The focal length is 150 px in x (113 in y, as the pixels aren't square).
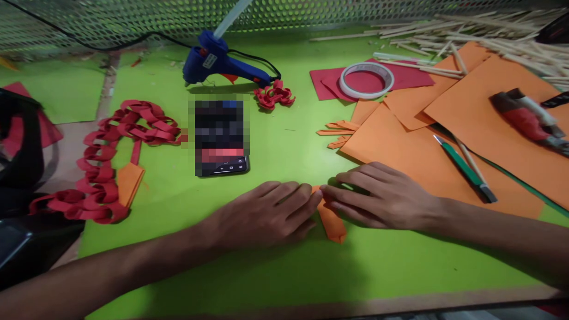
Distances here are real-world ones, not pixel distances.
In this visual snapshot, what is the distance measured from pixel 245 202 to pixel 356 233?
0.163 metres

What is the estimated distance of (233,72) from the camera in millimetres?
236

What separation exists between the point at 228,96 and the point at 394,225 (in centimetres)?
34.4

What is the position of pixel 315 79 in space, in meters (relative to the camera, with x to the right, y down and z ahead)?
(0.059, -0.191, 0.267)

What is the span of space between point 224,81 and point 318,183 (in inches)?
11.16

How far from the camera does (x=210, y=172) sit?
22.7 centimetres

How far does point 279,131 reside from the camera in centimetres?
24.7

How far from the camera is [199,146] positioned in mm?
319

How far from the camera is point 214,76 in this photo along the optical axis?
28.3 centimetres

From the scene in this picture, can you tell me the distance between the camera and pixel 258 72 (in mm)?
247

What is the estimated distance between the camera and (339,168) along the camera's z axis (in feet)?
0.722

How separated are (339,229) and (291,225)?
0.269ft

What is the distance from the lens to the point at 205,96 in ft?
0.868

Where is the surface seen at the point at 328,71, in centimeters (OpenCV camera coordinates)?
(8.3, -21.6, 27.2)

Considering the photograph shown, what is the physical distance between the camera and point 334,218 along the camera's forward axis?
0.195m

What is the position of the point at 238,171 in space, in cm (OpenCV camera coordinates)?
(-6.7, 2.4, 22.4)

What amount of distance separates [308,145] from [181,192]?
0.697ft

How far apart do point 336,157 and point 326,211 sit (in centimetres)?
10.7
